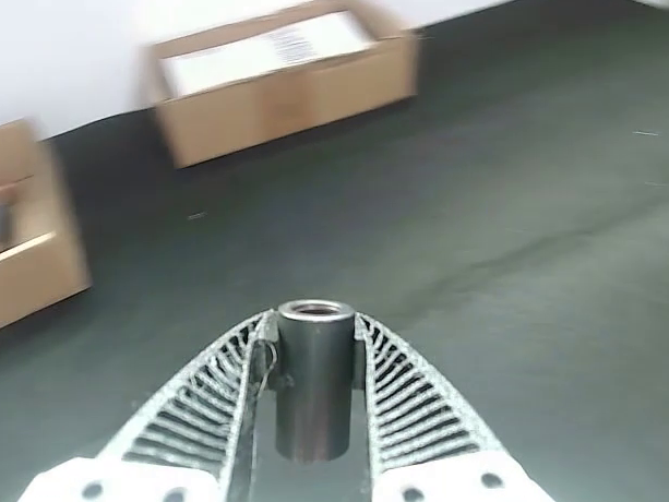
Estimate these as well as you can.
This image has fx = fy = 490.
Calculate the distance from the held sleeve at (314, 383) to pixel (355, 171).
a) 10.3 inches
b) 1.2 inches
c) 2.5 inches
d) 5.1 inches
a) 10.3 inches

Calculate the distance from pixel (484, 239) to pixel (183, 195).
a) 4.6 inches
b) 8.7 inches
b) 8.7 inches

Calculate the distance from pixel (440, 285) to pixel (435, 230).
a) 1.1 inches
b) 2.8 inches
c) 1.8 inches
c) 1.8 inches

Calculate the distance from pixel (136, 398) to pixel (537, 90).
a) 14.9 inches
b) 8.2 inches
a) 14.9 inches

Which is nearest the camera out of the held sleeve at (314, 383) and pixel (484, 239)?
a) pixel (484, 239)
b) the held sleeve at (314, 383)
b) the held sleeve at (314, 383)

What's the distance from my viewpoint to pixel (355, 171)?
a) 14.5 inches
b) 9.0 inches
a) 14.5 inches

Along the viewing direction, how far away is pixel (183, 195)?
a) 29.7 inches
b) 7.3 inches
c) 14.7 inches
c) 14.7 inches

